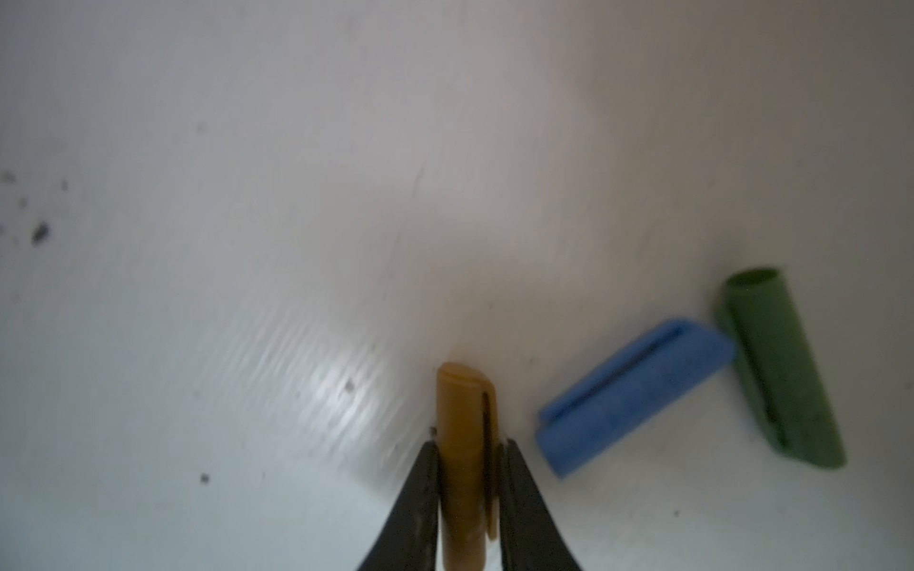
1. Which way to the blue pen cap located at (x=680, y=351) from the tool tip, left or right?
right
2. Gripper pointing at the dark green cap located at (x=757, y=312) with under 45 mm of offset from its axis?
no
3. For a straight-on approach to the orange-brown pen cap located at (x=468, y=417), what lateral and vertical repositioning does the gripper need first (mm)? Digits only. Use signs: + is right and up.
[1, 19]
4. In the gripper's own frame, what's the up/down move from the current aim to the blue pen cap located at (x=680, y=351) (mm)? Digits only. Count up as positive.
32
5. Estimate how much forward motion is left before the fingertips come level with the blue pen cap located at (x=680, y=351). (Unit: mm) Digits only.
7
